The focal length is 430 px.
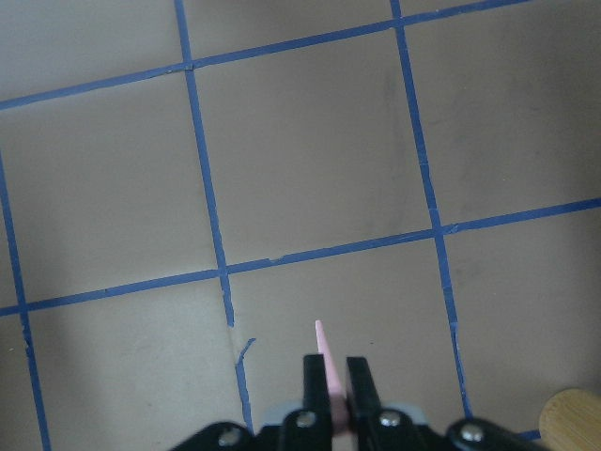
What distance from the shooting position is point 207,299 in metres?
0.496

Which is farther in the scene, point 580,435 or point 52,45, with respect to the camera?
point 52,45

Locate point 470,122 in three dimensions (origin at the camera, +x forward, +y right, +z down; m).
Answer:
(0.482, 0.183, -0.111)

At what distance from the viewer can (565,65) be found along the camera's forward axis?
1.567ft

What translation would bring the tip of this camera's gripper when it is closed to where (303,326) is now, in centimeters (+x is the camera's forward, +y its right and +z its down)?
(33.1, -1.3, 5.7)

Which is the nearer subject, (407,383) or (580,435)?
(580,435)

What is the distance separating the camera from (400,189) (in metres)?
0.486

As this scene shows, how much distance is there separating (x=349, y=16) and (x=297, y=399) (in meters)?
0.437

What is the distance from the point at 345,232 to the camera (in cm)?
48.9

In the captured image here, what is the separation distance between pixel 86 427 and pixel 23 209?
265 mm

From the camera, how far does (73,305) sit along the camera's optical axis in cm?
50.4

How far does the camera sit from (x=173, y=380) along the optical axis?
498mm

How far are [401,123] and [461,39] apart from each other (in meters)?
0.114

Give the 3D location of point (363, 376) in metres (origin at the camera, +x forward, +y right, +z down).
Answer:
(0.140, 0.019, 0.049)

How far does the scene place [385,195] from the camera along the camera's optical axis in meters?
0.487

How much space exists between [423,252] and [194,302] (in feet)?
0.871

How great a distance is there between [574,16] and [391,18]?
202 mm

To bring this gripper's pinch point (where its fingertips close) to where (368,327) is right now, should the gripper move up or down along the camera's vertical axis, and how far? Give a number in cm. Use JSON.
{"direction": "down", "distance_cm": 5.7}

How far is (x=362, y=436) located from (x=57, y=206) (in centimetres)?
49.7

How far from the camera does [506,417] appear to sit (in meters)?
0.479

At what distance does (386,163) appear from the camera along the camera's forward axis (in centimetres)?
48.7

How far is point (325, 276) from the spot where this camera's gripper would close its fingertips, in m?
0.330

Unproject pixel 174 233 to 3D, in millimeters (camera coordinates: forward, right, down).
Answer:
(498, -151, 12)

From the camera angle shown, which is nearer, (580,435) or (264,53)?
(580,435)

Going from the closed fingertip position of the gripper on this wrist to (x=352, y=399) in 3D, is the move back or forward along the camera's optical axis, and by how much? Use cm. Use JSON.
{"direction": "back", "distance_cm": 2.9}
